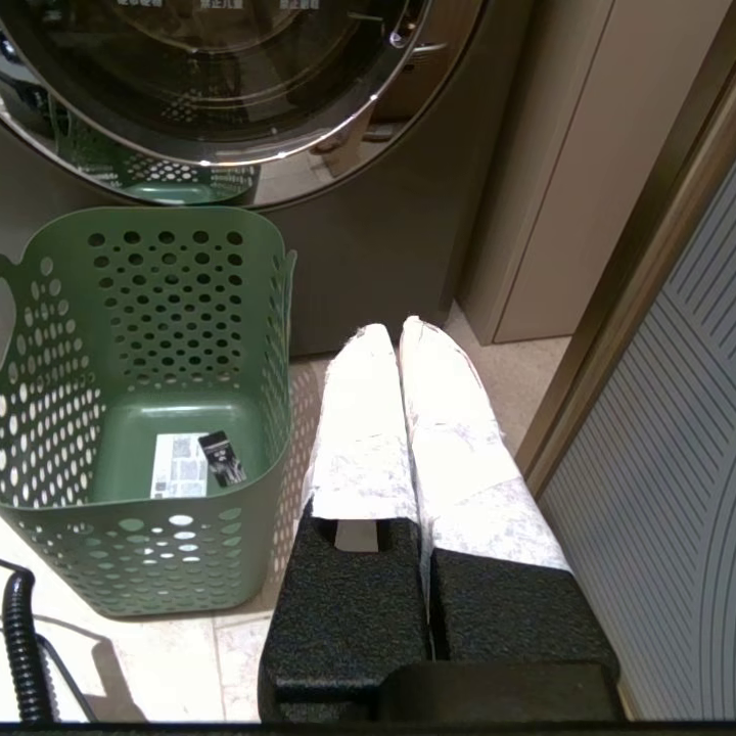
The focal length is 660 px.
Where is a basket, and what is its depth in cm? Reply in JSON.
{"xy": [125, 410], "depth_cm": 90.9}
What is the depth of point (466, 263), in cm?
103.4
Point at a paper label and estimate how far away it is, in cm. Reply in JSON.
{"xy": [180, 465], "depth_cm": 87.2}
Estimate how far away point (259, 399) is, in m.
0.91
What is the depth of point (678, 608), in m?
0.55
